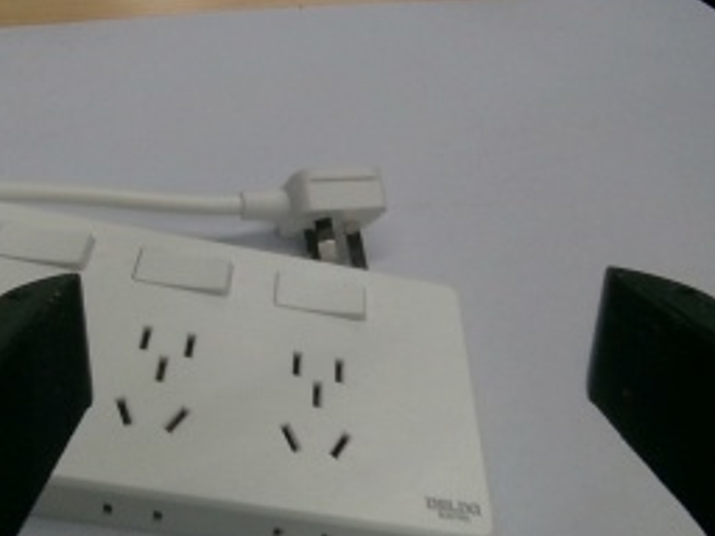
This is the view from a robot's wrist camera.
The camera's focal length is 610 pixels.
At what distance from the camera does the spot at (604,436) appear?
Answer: 22.3 cm.
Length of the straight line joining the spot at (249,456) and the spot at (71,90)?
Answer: 19.7 cm.
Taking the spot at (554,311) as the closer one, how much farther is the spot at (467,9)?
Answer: 18.5 cm.
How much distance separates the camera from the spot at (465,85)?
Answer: 36.7 cm.
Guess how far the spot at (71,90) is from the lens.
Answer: 26.0 cm.
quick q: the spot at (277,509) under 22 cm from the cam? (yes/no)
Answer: Yes.
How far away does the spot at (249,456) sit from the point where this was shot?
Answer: 15.3 cm.
